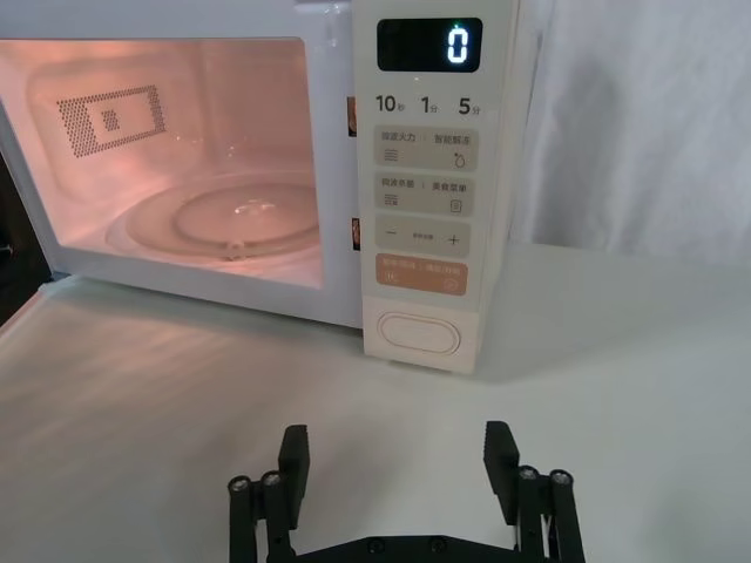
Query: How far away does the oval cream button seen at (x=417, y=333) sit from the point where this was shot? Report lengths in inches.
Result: Somewhere near 12.5 in.
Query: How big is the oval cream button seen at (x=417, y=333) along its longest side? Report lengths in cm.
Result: That's around 5.6 cm.
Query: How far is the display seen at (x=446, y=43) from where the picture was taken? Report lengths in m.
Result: It's 0.223 m away.
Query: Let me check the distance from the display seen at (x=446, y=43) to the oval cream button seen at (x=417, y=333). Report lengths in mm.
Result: 177 mm or so.
